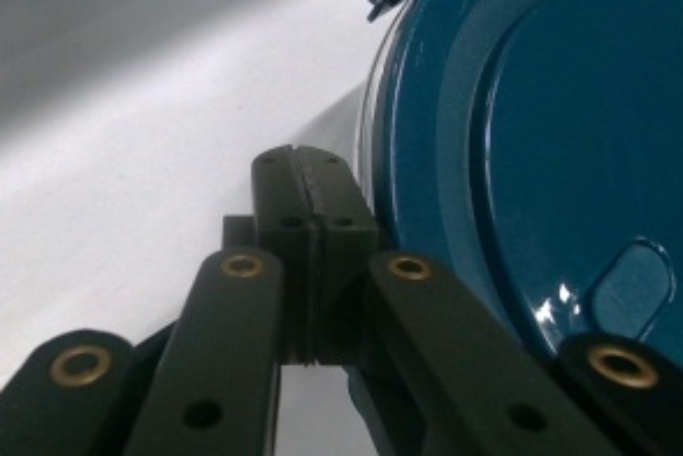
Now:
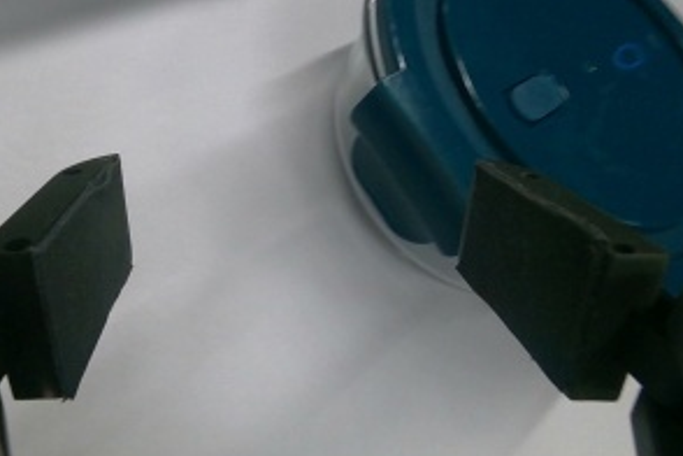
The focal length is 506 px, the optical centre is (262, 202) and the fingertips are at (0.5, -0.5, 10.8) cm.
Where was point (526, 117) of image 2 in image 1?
[618, 336]
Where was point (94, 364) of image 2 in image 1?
out of view
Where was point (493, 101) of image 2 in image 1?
[567, 329]
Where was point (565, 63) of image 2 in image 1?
[668, 204]
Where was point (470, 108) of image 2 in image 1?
[533, 353]
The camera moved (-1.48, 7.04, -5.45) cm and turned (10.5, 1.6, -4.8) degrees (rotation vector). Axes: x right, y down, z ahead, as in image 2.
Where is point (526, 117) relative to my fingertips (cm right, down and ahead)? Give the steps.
Match in image 1: (618, 336)
Lens distortion: small
With the camera's turn undone = (618, 336) rotated by (-10.5, -1.6, 4.8) degrees = (606, 469)
Parallax in y = 469 - 117 = 352 px
Pixels from centre = 469 - 202 = 267 px
Depth = (focal length * move down - pixels from centre * move ahead) / parallax = (506 * 7.04 - 267 * (-5.45)) / 352 = (3562.24 - (-1455.15)) / 352 = 5017.39 / 352 = 14.3 cm
Right of the camera = (x - centre x) * depth / focal length = (526 - 262) * 14.3 / 506 = 7.5 cm
Down from the camera = (y - centre y) * depth / focal length = (117 - 202) * 14.3 / 506 = -2.4 cm
Offset = (right, down, depth) - fingertips = (7.5, -2.4, 14.3) - (0.5, -0.5, 10.8) = (7.0, -1.9, 3.5) cm
Between the fingers? no
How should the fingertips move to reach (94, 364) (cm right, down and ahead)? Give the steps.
Match in image 1: out of view, so can't triangulate
Estimated depth ≈ 14.3 cm
Right of the camera = (x - centre x) * depth / focal length = (94 - 262) * 14.3 / 506 = -4.7 cm
Down from the camera = (y - centre y) * depth / focal length = (364 - 202) * 14.3 / 506 = 4.6 cm
Offset = (right, down, depth) - fingertips = (-4.7, 4.6, 14.3) - (0.5, -0.5, 10.8) = (-5.2, 5.1, 3.5) cm
Between the fingers? no
